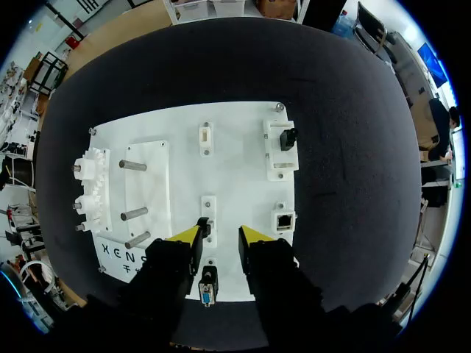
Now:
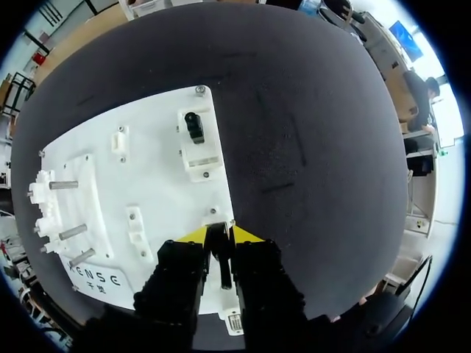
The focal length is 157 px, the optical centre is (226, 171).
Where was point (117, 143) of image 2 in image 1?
[206, 136]
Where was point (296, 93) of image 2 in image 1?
[343, 120]
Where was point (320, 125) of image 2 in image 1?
[358, 149]
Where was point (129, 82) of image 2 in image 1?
[208, 83]
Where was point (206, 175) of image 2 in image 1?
[280, 176]
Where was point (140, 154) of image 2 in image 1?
[223, 151]
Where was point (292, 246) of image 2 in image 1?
[327, 244]
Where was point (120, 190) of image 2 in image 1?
[197, 179]
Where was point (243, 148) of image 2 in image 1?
[305, 160]
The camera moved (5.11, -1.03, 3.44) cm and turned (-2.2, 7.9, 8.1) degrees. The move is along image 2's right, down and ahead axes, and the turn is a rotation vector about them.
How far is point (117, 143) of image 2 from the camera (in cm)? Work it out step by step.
Same point in image 1: (206, 136)
Lens distortion: too large to triangulate
Depth ≈ 11.5 cm
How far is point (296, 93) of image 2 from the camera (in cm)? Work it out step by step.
Same point in image 1: (343, 120)
Lens distortion: too large to triangulate
Depth ≈ 15.5 cm
